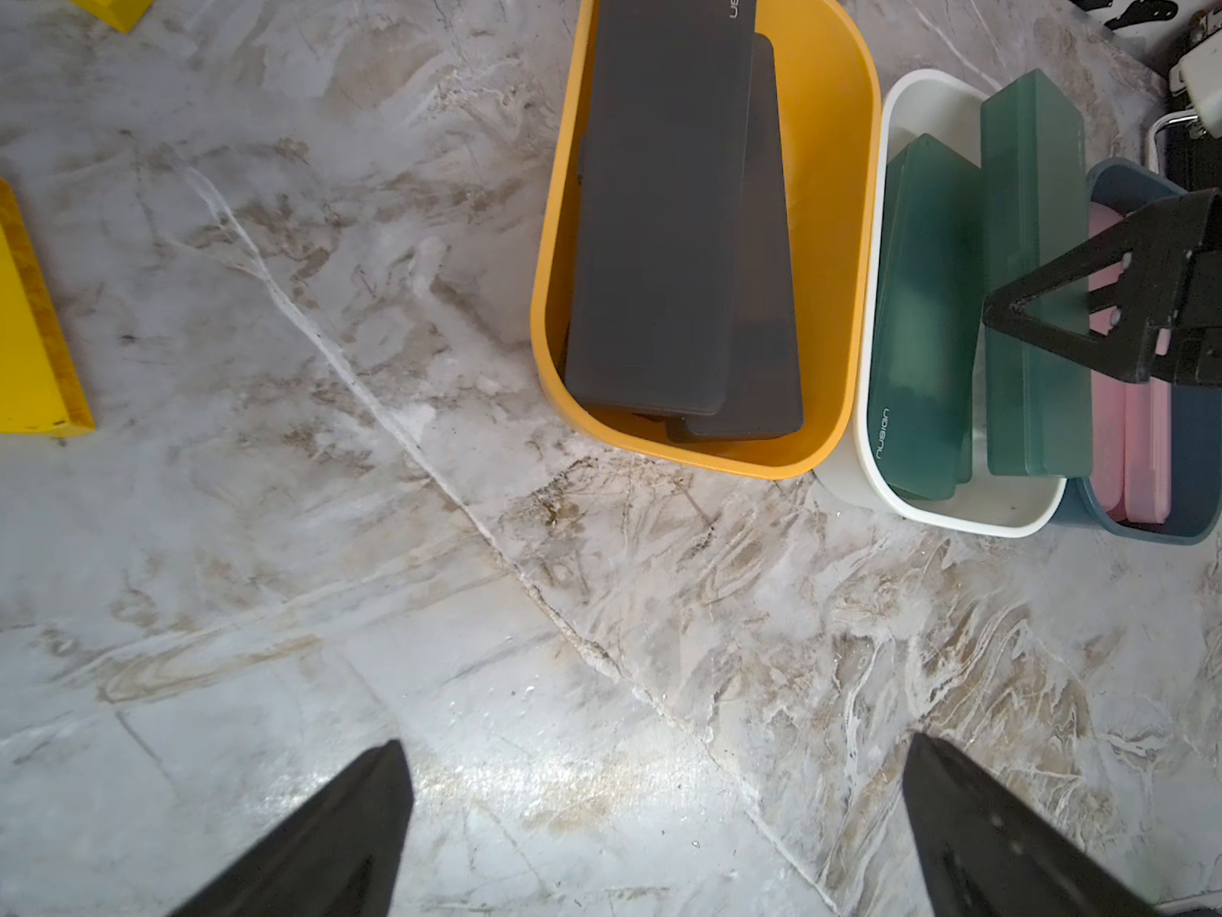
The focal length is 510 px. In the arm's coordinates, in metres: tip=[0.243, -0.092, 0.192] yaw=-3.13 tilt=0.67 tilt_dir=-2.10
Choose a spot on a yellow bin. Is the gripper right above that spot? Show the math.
Yellow bin: pixel (846, 238)
Spot straight below the gripper: (524, 615)
Offset right in the image ≈ 0.157 m
Offset up in the image ≈ 0.187 m
Image right, in the arm's axes = (cos(yaw), sin(yaw)) = (cos(-3.13), sin(-3.13)) = (-1.000, -0.012)
Image up, in the arm's axes = (-sin(yaw), cos(yaw)) = (0.012, -1.000)
Move = offset right · image right + offset up · image up = 0.157 · (-1.000, -0.012) + 0.187 · (0.012, -1.000) = (-0.155, -0.189) m
Target = tip + move = (0.243, -0.092) + (-0.155, -0.189) = (0.088, -0.281) m
Distance to move = √((-0.155)² + (-0.189)²) = 0.244 m
Lined up (within 0.02 m)? 0.244 ≥ 0.02, so no
